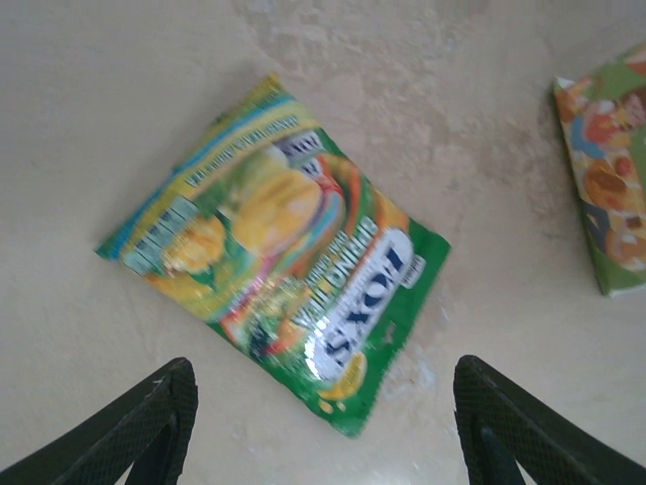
If you packed items into a bag while scanning the picture left to right, would the multicoloured packet seen at column 602, row 106 go in after the green packet seen at column 265, row 232? -> yes
If the photo were cut vertically halfway between the green packet seen at column 265, row 232 and the multicoloured packet seen at column 602, row 106, would the multicoloured packet seen at column 602, row 106 be on the left or right piece? -> right
If the rule is 'grab the green packet seen at column 265, row 232 unless it is closer to the camera than the multicoloured packet seen at column 602, row 106', should the green packet seen at column 265, row 232 be grabbed? -> no
